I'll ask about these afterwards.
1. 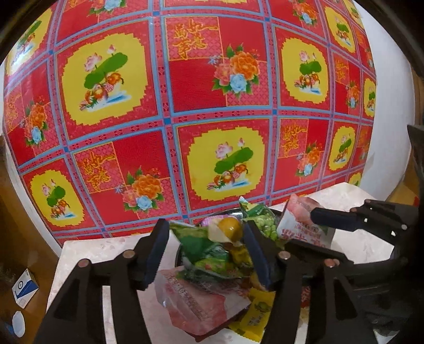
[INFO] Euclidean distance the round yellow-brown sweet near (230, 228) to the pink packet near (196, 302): 0.071 m
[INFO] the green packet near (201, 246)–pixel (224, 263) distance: 0.022 m
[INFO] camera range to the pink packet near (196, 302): 0.092 m
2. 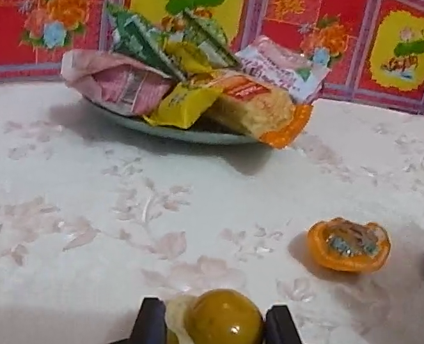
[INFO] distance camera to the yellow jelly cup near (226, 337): 0.107 m
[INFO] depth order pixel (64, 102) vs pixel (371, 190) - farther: pixel (64, 102)
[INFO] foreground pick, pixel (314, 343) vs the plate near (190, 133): pixel (314, 343)
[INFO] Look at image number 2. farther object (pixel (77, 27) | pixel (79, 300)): pixel (77, 27)
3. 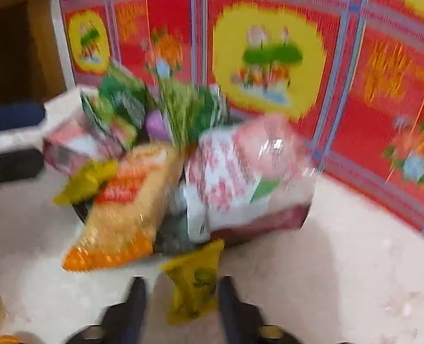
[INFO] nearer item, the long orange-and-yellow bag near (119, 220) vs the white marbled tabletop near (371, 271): the long orange-and-yellow bag
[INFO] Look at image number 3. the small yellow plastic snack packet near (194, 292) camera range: 0.122 m
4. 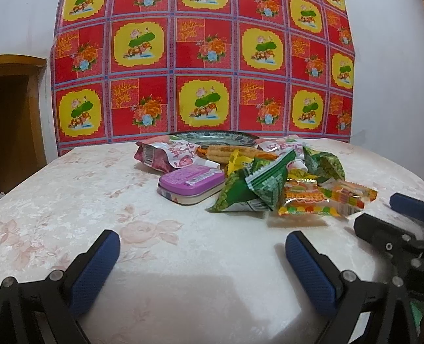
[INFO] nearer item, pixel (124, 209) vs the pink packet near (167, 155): pixel (124, 209)
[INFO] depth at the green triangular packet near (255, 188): 0.128 m
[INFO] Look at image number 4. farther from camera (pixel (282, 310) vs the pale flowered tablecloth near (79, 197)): the pale flowered tablecloth near (79, 197)
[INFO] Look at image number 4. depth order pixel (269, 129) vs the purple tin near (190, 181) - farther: pixel (269, 129)
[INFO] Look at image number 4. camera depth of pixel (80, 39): 0.312 m
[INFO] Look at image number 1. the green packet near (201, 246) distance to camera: 0.119 m
